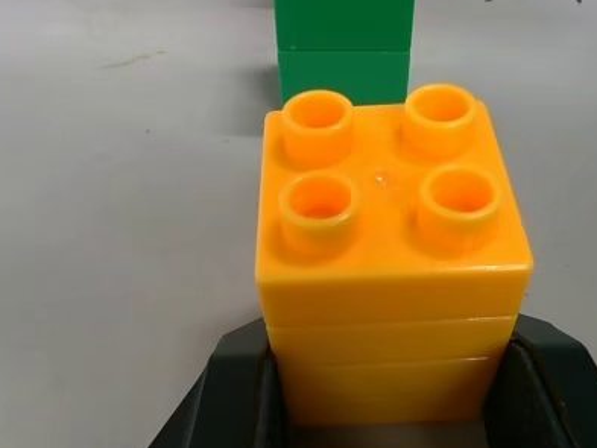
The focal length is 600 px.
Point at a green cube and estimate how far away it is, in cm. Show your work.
Position in the image: (345, 9)
Edge pixels: (275, 19), (412, 19)
Size in the image = 412 − 275 = 137 px
True size ≈ 3.0 cm
Distance = focal length × true size / size in the image = 600 × 3.0 / 137 = 13.1 cm
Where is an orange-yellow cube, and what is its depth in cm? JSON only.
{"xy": [388, 237], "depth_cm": 7.5}
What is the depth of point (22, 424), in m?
0.100
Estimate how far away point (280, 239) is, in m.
0.075
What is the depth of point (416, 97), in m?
0.086
